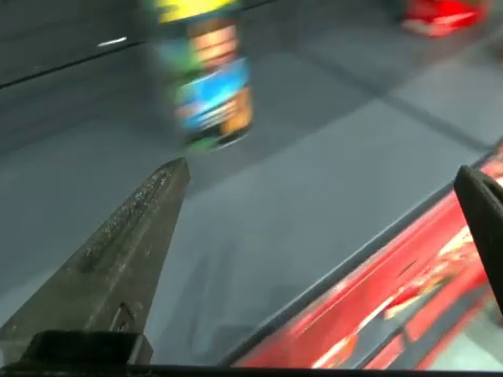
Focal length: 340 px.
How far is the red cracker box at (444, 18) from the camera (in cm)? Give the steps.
True size ≈ 11.8 cm
Endpoints: (405, 18), (483, 18)
Size in pixels = 483 - 405 = 78 px
Distance from the camera = focal length · true size / size in pixels = 340 · 11.8 / 78 = 51.4 cm
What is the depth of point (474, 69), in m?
0.41
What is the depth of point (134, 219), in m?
0.10
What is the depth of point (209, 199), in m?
0.29
